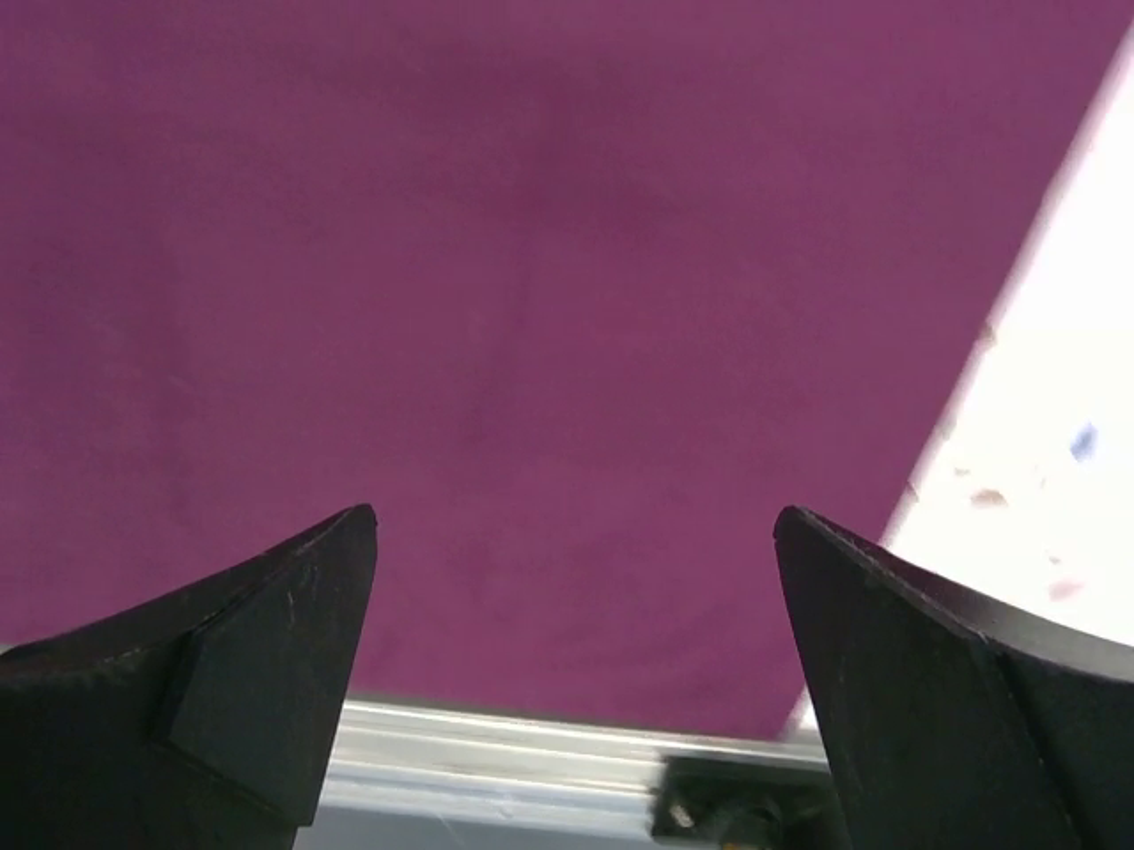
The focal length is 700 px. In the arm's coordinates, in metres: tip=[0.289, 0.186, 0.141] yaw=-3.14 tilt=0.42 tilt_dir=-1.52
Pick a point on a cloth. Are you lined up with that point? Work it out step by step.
Cloth: pixel (580, 284)
Where the gripper would land: (585, 332)
Offset right in the picture ≈ -0.002 m
Offset up in the picture ≈ 0.019 m
Picture right, in the arm's axes = (cos(yaw), sin(yaw)) = (cos(-3.14), sin(-3.14)) = (-1.000, -0.002)
Picture up, in the arm's axes = (-sin(yaw), cos(yaw)) = (0.002, -1.000)
Move = offset right × picture right + offset up × picture up = -0.002 × (-1.000, -0.002) + 0.019 × (0.002, -1.000) = (0.002, -0.019) m
Target = tip + move = (0.289, 0.186) + (0.002, -0.019) = (0.291, 0.167) m
Distance to move = √(0.002² + (-0.019)²) = 0.019 m
Lined up (within 0.02 m)? 0.019 < 0.02, so yes
